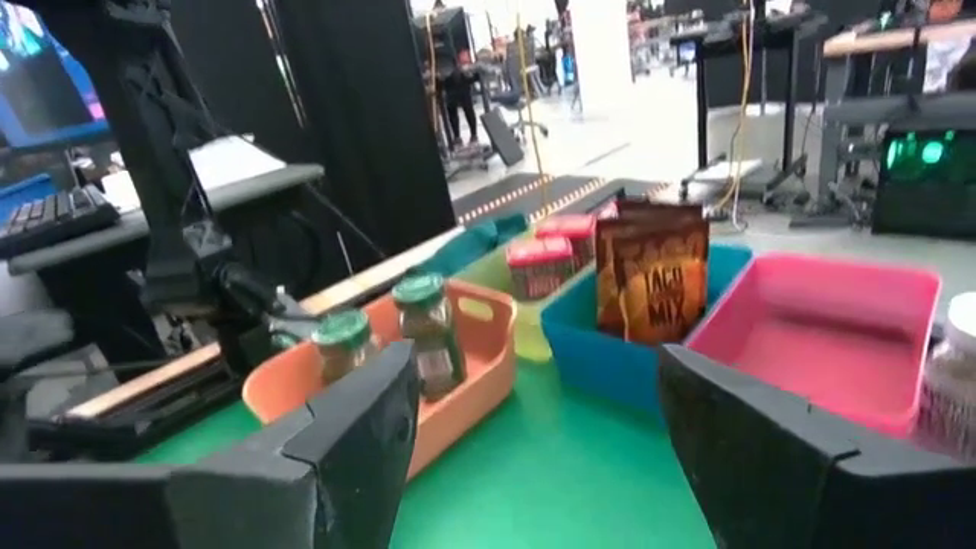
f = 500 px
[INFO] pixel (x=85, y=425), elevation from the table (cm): 3.5
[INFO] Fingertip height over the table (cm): 21.0
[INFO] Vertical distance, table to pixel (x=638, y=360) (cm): 5.7
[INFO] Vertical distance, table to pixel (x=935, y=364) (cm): 8.6
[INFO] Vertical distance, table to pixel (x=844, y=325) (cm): 2.2
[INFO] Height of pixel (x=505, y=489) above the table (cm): 0.0
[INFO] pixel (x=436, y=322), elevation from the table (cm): 8.3
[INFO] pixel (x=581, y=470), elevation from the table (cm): 0.0
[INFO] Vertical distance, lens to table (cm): 27.1
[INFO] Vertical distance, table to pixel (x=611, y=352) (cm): 5.7
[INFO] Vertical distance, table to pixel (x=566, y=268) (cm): 7.2
